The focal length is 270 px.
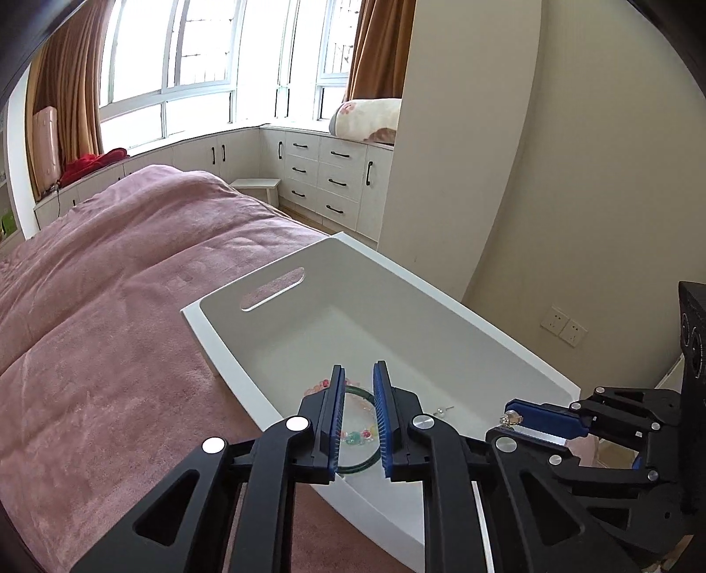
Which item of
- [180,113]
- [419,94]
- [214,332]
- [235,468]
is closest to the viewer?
[235,468]

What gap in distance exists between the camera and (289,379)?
266 mm

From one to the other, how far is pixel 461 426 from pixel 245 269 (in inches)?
13.99

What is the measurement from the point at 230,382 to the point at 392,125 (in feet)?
4.059

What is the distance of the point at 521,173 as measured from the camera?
0.653 metres

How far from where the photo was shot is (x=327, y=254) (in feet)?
0.956

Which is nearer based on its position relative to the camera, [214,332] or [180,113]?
[214,332]

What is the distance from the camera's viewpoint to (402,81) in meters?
1.304

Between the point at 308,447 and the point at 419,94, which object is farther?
the point at 419,94

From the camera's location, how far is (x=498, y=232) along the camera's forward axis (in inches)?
31.58

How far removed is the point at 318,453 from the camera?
7.1 centimetres

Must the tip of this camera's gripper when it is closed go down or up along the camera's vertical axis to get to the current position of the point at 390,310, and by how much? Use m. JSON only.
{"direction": "up", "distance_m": 0.029}

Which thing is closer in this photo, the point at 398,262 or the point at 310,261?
the point at 310,261

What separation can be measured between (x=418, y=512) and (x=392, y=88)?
6.606 feet

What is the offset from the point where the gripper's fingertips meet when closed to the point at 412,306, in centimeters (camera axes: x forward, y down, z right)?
(11.9, -3.3, 5.3)

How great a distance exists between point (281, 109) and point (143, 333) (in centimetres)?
282.0

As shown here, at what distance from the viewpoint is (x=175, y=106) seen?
1.423 meters

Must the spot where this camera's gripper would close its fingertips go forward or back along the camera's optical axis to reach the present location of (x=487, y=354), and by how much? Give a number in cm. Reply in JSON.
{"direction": "forward", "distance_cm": 7.9}

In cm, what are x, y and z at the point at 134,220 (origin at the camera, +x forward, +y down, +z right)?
(45.2, -19.7, -51.7)

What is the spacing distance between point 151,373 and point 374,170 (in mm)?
1282

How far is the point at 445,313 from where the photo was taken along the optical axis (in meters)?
0.225

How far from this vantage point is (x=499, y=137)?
53.8 cm

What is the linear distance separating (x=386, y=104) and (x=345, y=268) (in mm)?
1152

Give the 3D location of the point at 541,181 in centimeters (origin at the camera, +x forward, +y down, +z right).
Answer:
(62.0, -37.6, 56.5)

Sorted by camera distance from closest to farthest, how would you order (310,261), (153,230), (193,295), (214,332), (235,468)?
(235,468)
(214,332)
(310,261)
(193,295)
(153,230)

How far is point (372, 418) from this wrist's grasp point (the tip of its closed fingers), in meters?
0.135

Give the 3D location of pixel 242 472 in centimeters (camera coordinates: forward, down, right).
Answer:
(6.2, 4.8, -3.2)
